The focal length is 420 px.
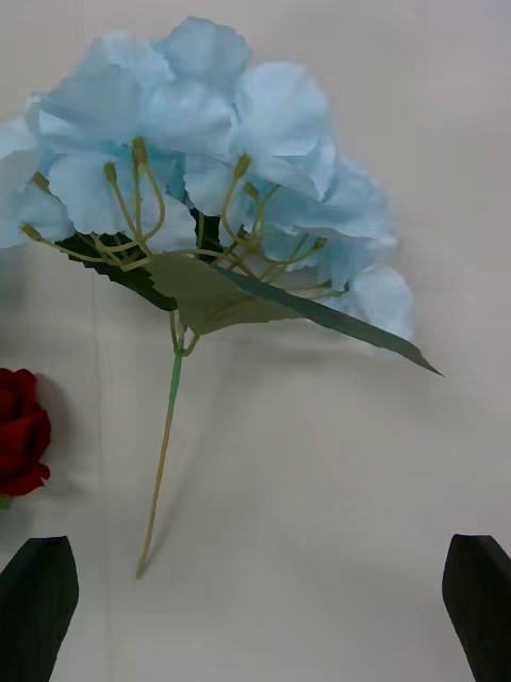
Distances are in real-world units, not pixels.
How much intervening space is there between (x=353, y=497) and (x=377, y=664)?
3.96 inches

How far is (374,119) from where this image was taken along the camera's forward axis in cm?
20.8

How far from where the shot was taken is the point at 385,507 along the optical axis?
0.227 m

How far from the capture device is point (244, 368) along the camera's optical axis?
9.30 inches

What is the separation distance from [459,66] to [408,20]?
34mm

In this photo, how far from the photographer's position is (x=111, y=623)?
0.901 ft

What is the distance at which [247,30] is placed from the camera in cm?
21.6

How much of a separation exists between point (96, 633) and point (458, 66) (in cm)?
39.3

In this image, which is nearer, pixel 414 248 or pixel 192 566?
pixel 414 248

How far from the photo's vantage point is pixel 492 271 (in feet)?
0.667

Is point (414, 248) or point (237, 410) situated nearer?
point (414, 248)

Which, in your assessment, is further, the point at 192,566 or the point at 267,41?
the point at 192,566

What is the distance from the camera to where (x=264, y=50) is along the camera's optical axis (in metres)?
0.216

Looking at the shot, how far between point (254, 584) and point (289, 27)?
1.014 ft

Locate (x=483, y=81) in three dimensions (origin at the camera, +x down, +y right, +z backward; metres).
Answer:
(-0.123, 0.111, -0.196)

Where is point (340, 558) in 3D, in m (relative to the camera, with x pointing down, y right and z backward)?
(0.123, 0.051, -0.235)

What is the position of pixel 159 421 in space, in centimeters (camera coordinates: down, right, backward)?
(4.7, -5.5, -25.1)

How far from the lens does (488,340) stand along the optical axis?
0.207m

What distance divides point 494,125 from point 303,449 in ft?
0.616

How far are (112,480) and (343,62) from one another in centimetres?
26.9

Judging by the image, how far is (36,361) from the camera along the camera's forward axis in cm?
26.6
